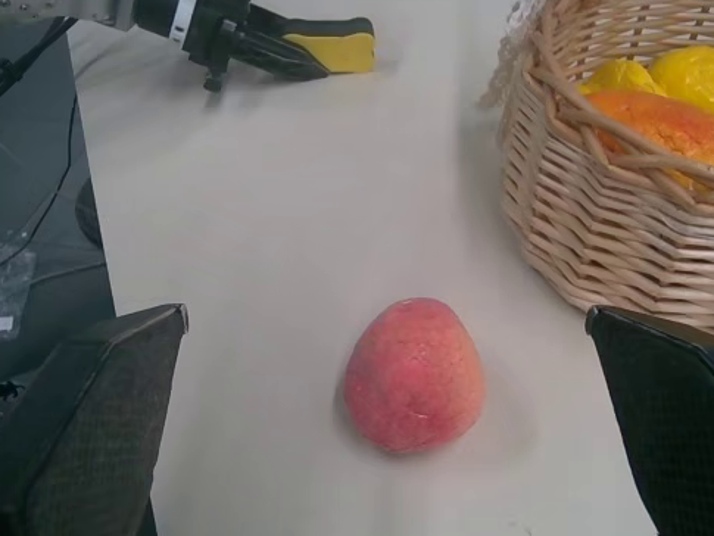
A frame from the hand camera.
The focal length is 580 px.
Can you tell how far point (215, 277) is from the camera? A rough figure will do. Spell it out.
thirty-three centimetres
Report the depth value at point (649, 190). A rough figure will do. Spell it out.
twenty-three centimetres
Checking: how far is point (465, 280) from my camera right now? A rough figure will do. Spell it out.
thirty-one centimetres
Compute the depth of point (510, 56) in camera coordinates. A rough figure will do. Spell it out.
thirty-three centimetres
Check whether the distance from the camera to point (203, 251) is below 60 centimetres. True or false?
true
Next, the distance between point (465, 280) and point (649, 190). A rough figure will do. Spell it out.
eleven centimetres
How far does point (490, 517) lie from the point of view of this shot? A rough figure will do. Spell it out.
twenty-four centimetres
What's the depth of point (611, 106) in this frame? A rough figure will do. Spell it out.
twenty-five centimetres
